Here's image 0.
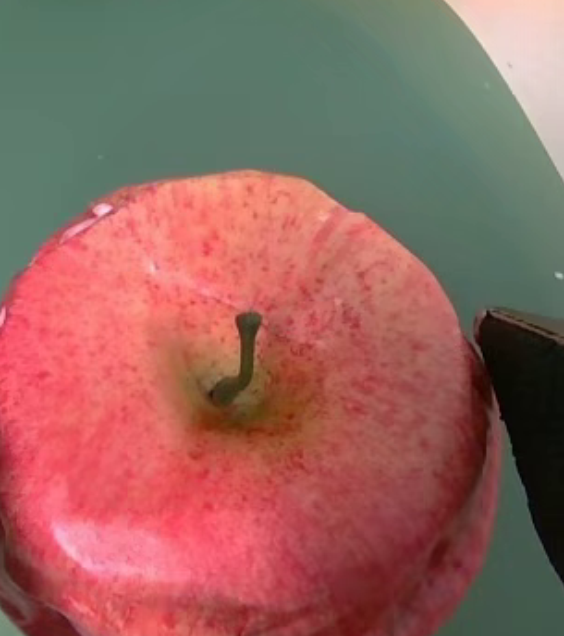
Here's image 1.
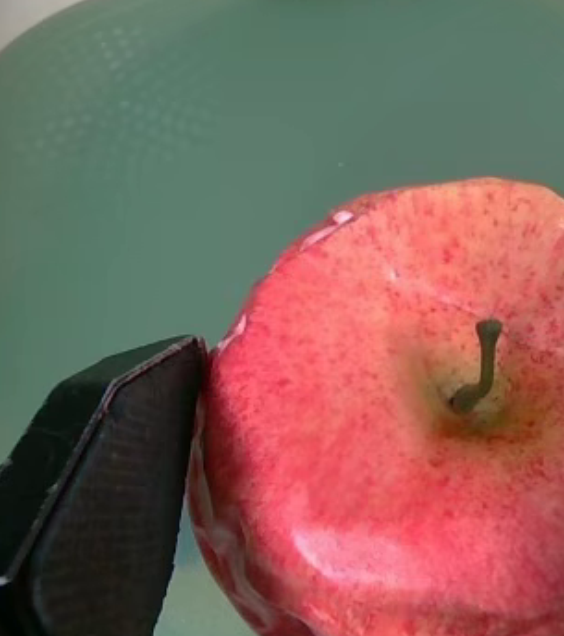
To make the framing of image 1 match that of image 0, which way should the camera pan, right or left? right
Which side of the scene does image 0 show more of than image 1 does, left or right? right
